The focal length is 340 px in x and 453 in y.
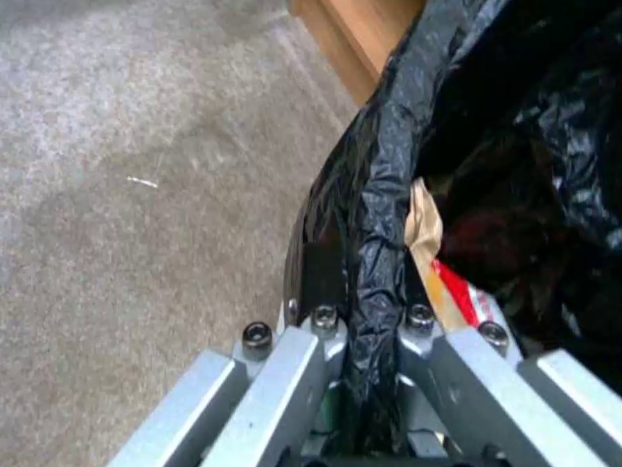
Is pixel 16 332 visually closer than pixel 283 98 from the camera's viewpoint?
Yes

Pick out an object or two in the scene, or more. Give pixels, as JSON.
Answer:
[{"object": "red-and-white packet", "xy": [464, 292]}]

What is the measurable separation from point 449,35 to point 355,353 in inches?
3.44

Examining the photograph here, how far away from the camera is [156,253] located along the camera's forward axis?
349 mm

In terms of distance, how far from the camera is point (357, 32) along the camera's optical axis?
1.595 ft

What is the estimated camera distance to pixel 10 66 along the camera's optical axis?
1.155 feet

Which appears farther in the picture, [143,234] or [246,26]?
[246,26]

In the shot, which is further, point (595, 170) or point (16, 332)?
point (16, 332)

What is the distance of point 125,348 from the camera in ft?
1.025

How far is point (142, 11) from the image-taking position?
17.14 inches

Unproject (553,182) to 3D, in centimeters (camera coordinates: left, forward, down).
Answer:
(-15.1, 20.6, -2.4)

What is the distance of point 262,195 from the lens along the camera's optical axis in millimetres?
419

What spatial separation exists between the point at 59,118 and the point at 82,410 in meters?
0.225

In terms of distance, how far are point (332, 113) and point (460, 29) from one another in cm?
40.0

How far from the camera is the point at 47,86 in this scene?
0.360 meters

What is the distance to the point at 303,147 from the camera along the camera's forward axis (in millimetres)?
466

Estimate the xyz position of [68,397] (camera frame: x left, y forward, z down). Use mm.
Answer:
(205, 286, 104)
